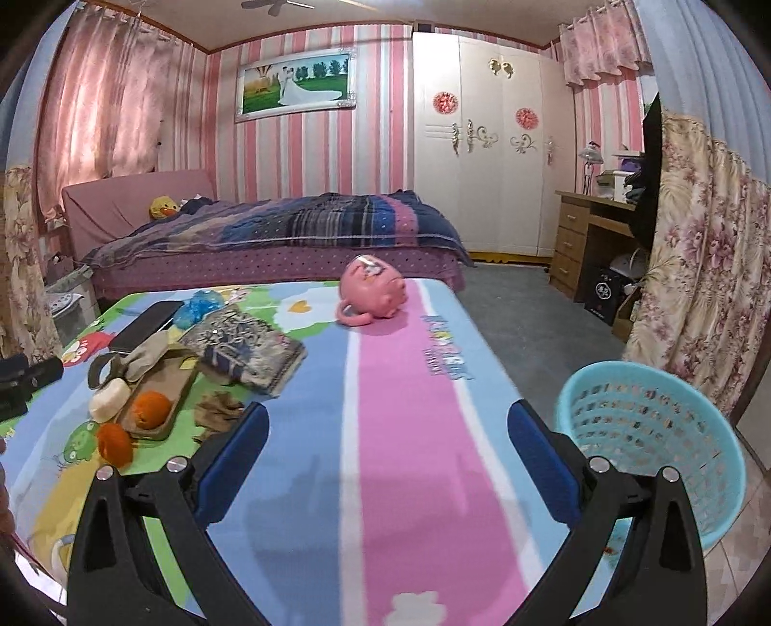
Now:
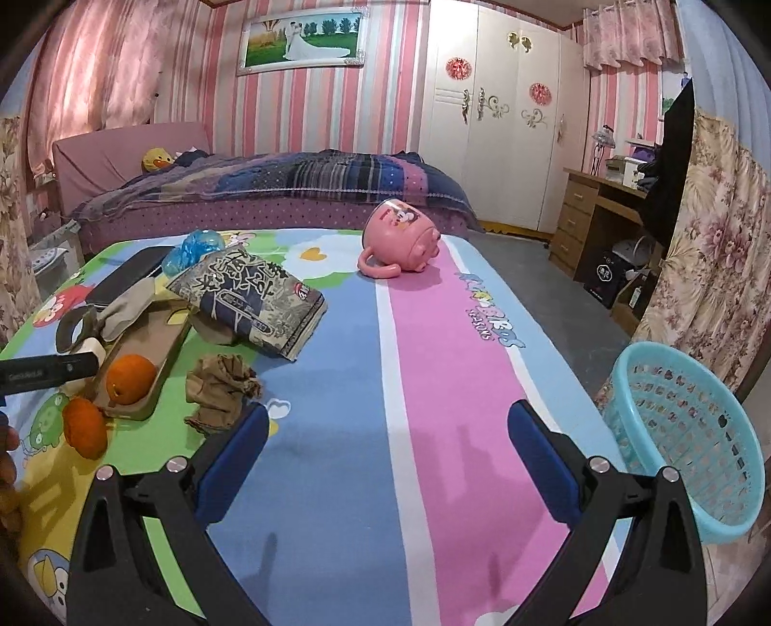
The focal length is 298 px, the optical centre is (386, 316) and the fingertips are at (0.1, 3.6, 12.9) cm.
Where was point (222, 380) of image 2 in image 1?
[220, 410]
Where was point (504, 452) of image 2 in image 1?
[436, 465]
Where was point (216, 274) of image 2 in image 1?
[216, 330]
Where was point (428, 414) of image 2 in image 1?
[375, 436]
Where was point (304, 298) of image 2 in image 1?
[286, 347]
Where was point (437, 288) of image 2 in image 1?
[402, 332]
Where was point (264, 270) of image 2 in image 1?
[253, 326]
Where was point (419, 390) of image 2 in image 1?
[371, 418]
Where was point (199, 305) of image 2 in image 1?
[203, 355]
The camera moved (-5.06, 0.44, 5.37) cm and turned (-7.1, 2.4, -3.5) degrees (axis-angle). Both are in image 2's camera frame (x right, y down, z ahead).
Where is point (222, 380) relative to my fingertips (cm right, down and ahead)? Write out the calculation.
Same point in image 1: (220, 410)
Lens distortion: too large to triangulate
Estimated depth ≈ 13.9 cm
Right of the camera ≈ -8.7 cm
Down from the camera ≈ 3.4 cm
From the fingertips = (right, down, depth) − fingertips = (-8.7, 3.4, 13.9) − (0.1, 3.6, 12.9) = (-8.8, -0.2, 1.0) cm
Is that point where the fingertips would close? no
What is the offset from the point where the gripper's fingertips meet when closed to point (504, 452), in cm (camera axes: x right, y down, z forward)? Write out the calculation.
Same point in image 1: (436, 465)
Lens distortion: too large to triangulate
Estimated depth ≈ 15.6 cm
Right of the camera ≈ 7.1 cm
Down from the camera ≈ 8.3 cm
From the fingertips = (right, down, depth) − fingertips = (7.1, 8.3, 15.6) − (0.1, 3.6, 12.9) = (7.0, 4.7, 2.7) cm
Is that point where the fingertips would close? no
